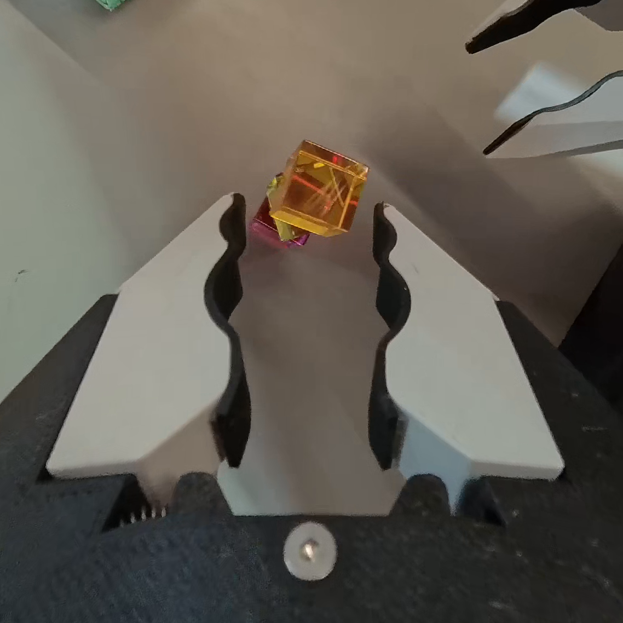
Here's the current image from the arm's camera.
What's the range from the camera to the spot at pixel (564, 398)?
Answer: 7.5 cm.
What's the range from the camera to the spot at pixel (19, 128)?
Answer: 20.0 cm.
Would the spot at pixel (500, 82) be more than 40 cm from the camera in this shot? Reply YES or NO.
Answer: NO.
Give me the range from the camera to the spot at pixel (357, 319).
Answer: 25.2 cm.
